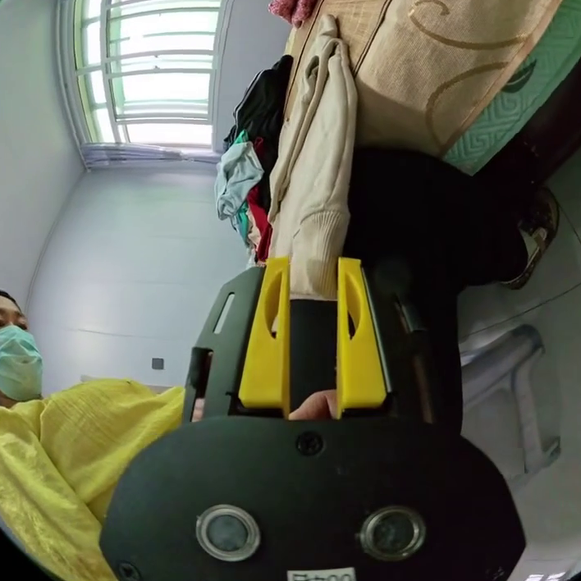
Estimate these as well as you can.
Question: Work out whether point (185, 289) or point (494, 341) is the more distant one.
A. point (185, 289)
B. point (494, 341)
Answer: A

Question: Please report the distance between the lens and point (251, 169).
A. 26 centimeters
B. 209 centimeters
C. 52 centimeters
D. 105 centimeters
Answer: D

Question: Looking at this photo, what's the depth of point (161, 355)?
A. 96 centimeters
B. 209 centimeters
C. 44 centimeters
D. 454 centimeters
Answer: B

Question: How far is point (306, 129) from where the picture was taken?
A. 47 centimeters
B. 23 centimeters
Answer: A

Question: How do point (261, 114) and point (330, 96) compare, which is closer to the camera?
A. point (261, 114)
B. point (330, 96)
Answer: B

